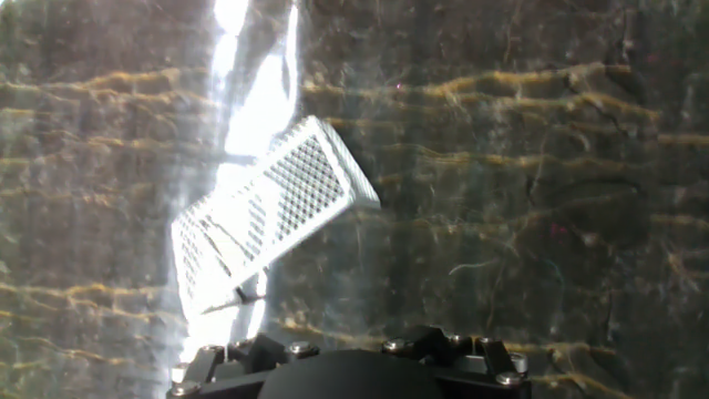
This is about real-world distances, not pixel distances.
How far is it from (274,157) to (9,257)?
22.7cm

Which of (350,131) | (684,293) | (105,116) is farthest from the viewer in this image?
(105,116)

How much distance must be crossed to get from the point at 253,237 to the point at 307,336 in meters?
0.070

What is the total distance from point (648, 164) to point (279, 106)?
21.5 centimetres

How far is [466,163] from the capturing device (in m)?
0.289

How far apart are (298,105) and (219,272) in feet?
0.385

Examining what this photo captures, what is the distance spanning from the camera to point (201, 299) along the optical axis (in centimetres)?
26.4

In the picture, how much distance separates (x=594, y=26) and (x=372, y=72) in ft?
0.412

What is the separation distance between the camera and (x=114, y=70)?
1.180 ft

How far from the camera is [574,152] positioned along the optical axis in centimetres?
27.4

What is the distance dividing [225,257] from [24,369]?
0.606 feet

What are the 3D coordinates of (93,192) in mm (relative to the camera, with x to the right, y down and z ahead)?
(-188, -2, 359)

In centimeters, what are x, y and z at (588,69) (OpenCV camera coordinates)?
(12.6, -6.8, 27.5)

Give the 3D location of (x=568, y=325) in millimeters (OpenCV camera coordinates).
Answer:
(113, 70, 270)

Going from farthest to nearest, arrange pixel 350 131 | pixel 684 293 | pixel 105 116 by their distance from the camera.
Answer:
pixel 105 116, pixel 350 131, pixel 684 293

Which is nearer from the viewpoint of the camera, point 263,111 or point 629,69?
point 629,69

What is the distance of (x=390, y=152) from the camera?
302 millimetres

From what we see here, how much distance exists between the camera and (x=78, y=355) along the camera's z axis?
353 mm

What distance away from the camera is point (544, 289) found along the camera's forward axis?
274mm

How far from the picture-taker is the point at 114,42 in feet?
1.185

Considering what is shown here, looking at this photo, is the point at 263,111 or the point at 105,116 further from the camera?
the point at 105,116

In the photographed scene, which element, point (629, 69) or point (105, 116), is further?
point (105, 116)

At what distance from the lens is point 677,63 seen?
26.3 centimetres
